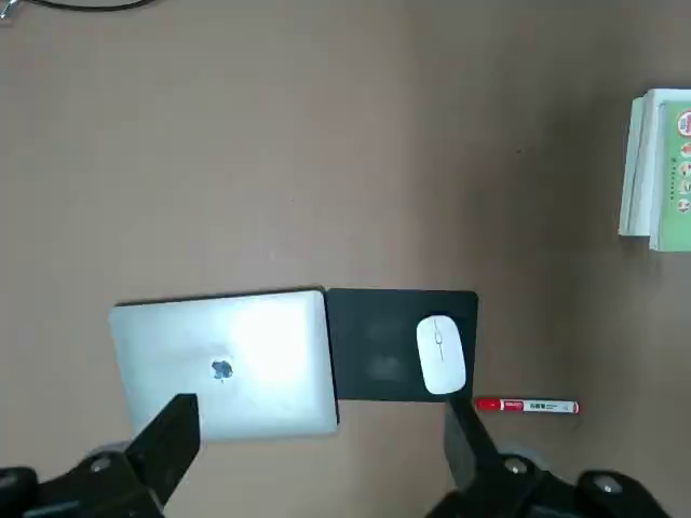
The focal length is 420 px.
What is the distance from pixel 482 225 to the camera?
21.91 inches

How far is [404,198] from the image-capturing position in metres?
0.56

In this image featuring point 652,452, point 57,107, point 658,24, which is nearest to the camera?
point 658,24

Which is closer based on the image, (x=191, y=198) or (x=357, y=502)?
(x=191, y=198)

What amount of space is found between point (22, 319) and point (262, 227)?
15.07 inches

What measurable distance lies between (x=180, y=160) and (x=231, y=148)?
71 mm

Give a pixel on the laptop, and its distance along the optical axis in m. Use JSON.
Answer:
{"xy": [233, 368], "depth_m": 0.595}

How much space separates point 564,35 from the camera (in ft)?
1.69

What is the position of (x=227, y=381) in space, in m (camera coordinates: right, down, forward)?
(-0.172, 0.167, 0.598)

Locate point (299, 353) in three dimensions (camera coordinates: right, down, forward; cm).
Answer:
(-6.7, 12.4, 58.8)

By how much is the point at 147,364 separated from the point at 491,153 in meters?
0.56

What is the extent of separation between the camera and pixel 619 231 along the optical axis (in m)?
0.55

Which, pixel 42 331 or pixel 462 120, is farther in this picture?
pixel 42 331

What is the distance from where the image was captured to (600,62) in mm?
519

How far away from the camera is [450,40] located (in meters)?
0.52

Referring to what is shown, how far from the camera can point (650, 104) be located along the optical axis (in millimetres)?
492

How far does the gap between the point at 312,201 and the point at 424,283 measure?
0.617 feet

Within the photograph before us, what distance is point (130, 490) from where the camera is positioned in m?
0.08
